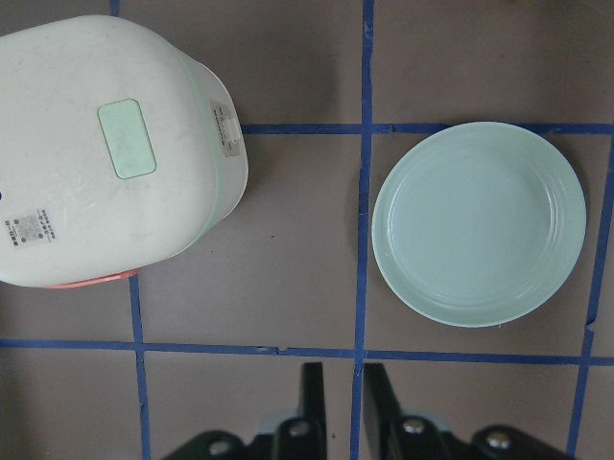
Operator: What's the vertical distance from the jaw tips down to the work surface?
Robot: Around 306 millimetres
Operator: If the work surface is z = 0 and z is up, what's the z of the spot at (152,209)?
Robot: Around 184 millimetres
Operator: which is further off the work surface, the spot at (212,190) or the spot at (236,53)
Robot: The spot at (212,190)
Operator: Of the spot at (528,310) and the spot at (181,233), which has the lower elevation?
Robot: The spot at (528,310)
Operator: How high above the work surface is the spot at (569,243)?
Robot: Around 17 millimetres
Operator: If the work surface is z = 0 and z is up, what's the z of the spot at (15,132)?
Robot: Around 188 millimetres
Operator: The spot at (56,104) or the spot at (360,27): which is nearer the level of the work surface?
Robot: The spot at (360,27)
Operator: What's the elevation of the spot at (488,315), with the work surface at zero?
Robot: Around 16 millimetres
